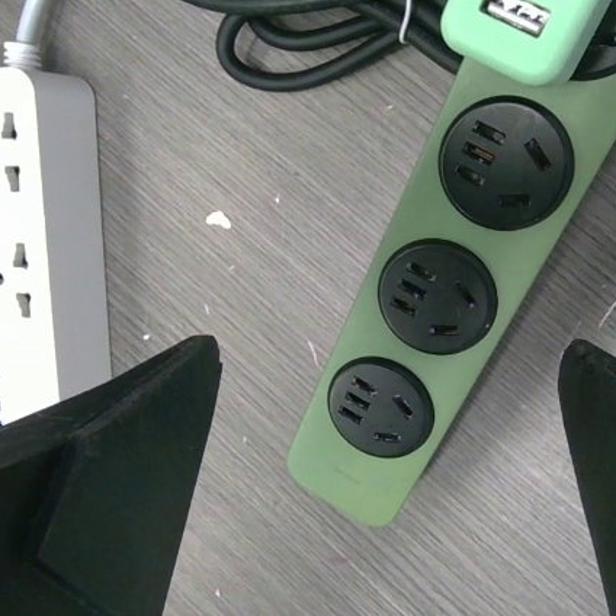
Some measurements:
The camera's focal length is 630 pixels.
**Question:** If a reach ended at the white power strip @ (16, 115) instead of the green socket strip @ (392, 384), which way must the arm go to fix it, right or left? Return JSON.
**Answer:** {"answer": "right"}

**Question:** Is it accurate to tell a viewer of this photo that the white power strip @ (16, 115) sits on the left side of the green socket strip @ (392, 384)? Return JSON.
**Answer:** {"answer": "yes"}

